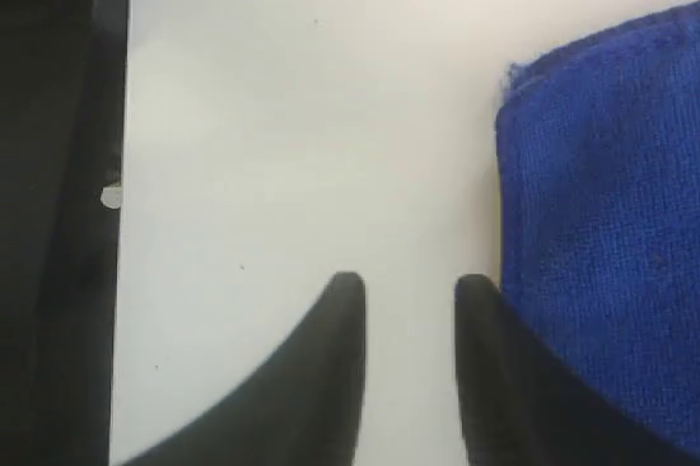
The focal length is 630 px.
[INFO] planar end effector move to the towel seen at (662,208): right 58 millimeters, then up 11 millimeters
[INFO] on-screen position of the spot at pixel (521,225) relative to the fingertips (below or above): above
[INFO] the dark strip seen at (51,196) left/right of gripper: left
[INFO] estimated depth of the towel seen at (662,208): 146 millimeters
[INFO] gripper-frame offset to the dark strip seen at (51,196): left 141 millimeters, then down 30 millimeters, then forward 131 millimeters
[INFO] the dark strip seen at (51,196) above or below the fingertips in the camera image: above
